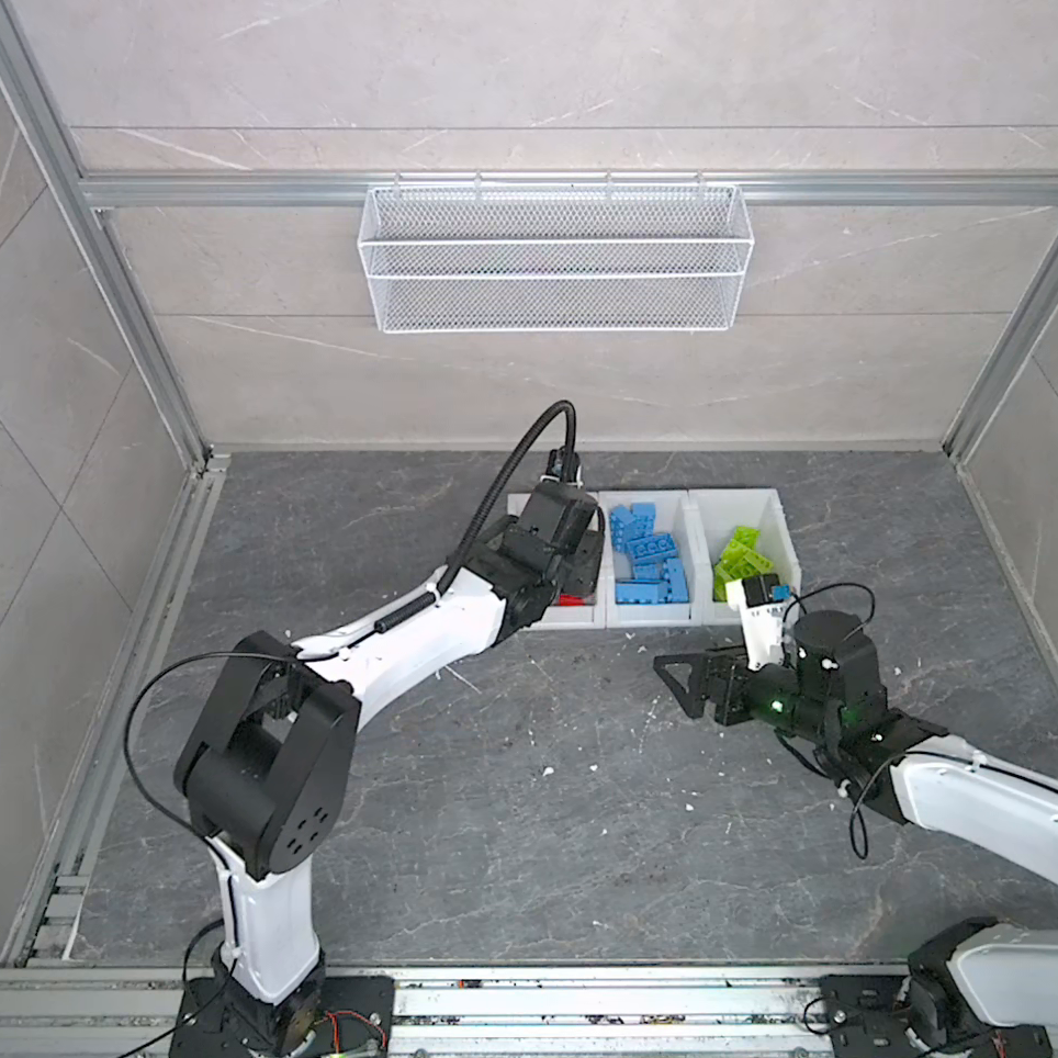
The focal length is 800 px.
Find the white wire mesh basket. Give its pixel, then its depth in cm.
(687, 274), 89.6 cm
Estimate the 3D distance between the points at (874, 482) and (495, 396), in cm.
58.2
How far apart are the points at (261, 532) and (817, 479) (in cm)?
82.0
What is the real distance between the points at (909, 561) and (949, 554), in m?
0.060
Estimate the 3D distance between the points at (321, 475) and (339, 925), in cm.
63.0
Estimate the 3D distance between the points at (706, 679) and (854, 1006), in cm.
33.5
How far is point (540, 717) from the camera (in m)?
0.953
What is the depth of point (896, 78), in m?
0.859
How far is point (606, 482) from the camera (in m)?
1.197
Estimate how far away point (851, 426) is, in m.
1.252
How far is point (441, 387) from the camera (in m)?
1.184
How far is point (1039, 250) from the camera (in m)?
1.019
